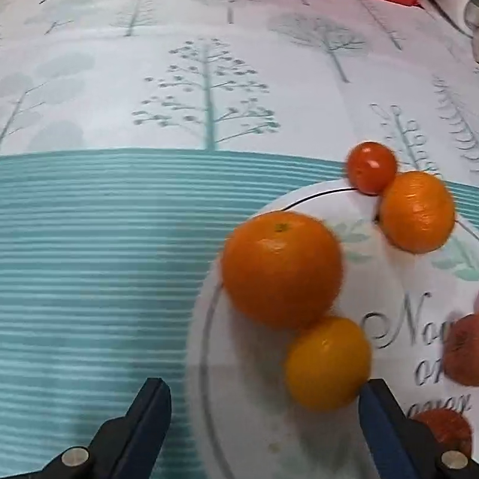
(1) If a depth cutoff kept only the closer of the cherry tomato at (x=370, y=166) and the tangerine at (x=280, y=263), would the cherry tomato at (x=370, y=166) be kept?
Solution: No
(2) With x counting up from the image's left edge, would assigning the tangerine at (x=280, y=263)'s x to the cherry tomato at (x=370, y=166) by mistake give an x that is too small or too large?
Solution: Too small
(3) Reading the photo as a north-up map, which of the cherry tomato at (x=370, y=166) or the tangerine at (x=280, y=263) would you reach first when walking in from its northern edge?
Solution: The cherry tomato
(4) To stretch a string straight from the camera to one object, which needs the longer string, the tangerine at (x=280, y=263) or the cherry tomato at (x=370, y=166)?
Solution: The cherry tomato
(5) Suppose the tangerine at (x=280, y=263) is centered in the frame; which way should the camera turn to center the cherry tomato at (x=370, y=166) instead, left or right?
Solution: Right
